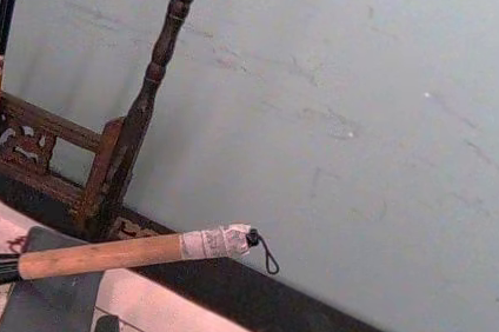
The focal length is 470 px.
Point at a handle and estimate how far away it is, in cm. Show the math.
Position in the image: (226, 240)
Endpoints: (19, 265), (246, 239)
Span in pixels = sqrt((246 - 19)^2 + (265 - 239)^2) = 228 px
Real span: about 11.1 cm
Depth = focal length * real span / span in pixels = 470 * 11.1 / 228 = 22.9 cm
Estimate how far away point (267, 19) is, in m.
0.37
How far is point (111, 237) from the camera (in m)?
0.38
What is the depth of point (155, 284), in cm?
36.8
